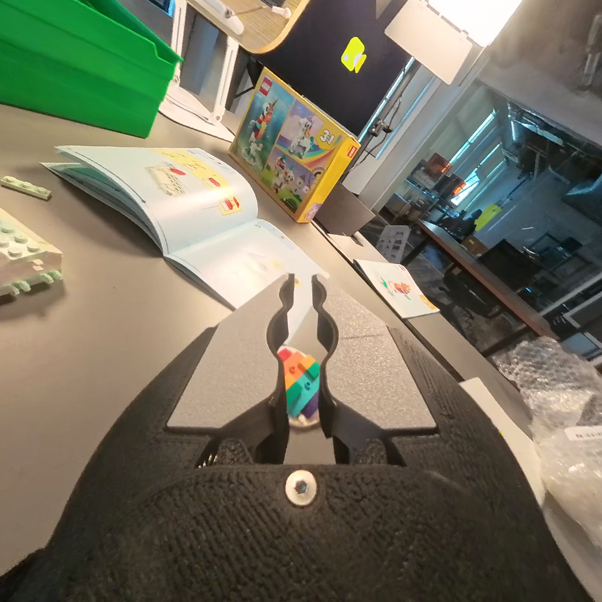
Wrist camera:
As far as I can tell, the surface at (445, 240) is 215.2 centimeters from the camera.
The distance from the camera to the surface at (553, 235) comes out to 467.1 centimeters.
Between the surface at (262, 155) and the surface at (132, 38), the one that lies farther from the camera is the surface at (262, 155).
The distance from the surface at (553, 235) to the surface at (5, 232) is 653.9 centimeters.
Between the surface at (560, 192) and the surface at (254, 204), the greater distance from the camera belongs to the surface at (560, 192).
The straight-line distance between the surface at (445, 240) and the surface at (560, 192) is 431.1 centimeters.
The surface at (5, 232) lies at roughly 14.1 centimeters from the camera.
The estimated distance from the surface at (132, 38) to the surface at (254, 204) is 18.7 centimeters.
